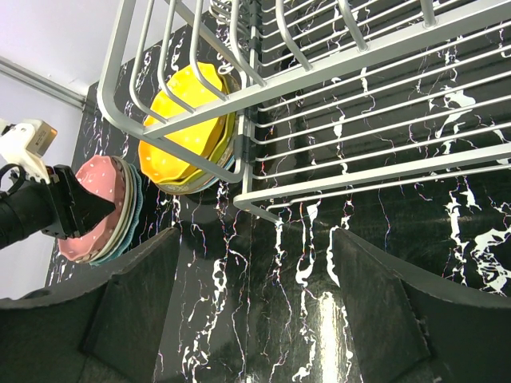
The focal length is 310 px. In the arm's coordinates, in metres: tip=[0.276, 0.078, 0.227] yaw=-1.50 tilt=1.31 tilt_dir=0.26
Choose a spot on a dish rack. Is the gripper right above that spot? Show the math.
Dish rack: at (314, 72)
Where the gripper would land: (380, 278)
Offset right in the image ≈ 0.036 m, after correcting for the viewing angle (in raw pixels, the point is left of the landing spot)
Offset up in the image ≈ 0.084 m
Image right, in the arm's axes = (cos(yaw), sin(yaw)) = (cos(-1.50), sin(-1.50)) = (0.071, -0.997)
Image up, in the arm's axes = (-sin(yaw), cos(yaw)) = (0.997, 0.071)
Move = offset right × image right + offset up × image up = 0.036 × (0.071, -0.997) + 0.084 × (0.997, 0.071) = (0.086, -0.030) m
Target = tip + move = (0.276, 0.078) + (0.086, -0.030) = (0.362, 0.048) m
Distance to move = √(0.086² + (-0.030)²) = 0.091 m
Lined up (within 0.02 m)? 0.091 ≥ 0.02, so no
